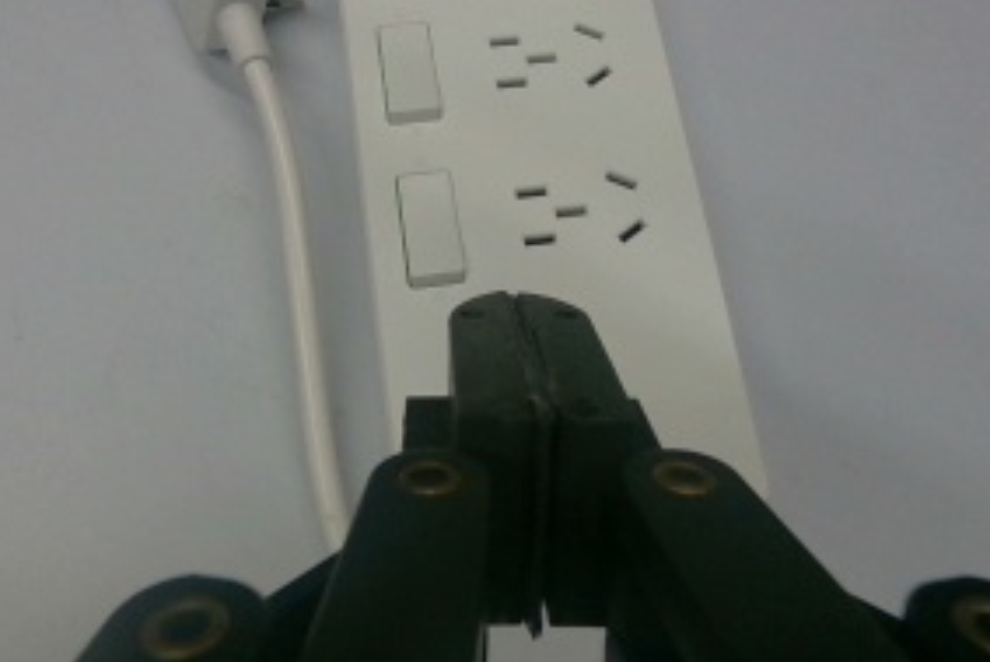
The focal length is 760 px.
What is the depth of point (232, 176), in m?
0.217
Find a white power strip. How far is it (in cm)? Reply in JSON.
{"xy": [547, 117], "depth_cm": 19.6}
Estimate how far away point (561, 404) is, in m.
0.079
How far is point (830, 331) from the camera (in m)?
0.207
